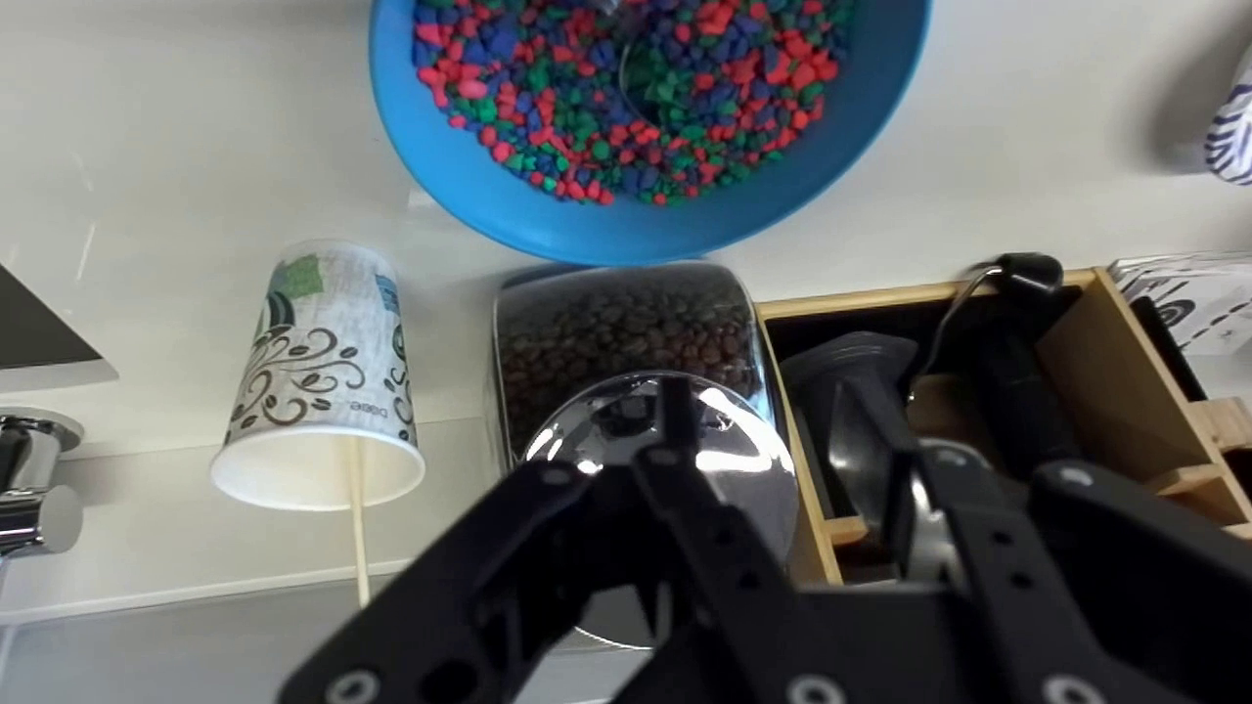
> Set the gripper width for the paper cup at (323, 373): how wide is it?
Around 7.7 cm.
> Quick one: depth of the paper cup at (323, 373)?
Around 31.8 cm.
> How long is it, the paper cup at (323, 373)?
Around 13.2 cm.
